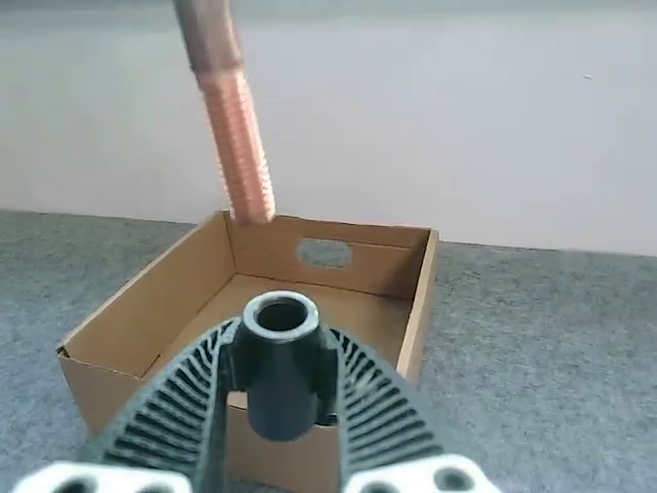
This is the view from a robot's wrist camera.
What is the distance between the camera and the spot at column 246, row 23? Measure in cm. Its depth is about 39.7 cm.
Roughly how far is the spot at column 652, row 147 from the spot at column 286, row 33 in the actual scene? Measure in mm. It's about 308 mm.
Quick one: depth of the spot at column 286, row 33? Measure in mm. Roughly 392 mm.
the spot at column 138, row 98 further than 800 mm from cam no
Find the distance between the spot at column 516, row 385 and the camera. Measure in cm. Depth: 29.4 cm.
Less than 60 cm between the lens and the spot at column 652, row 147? yes
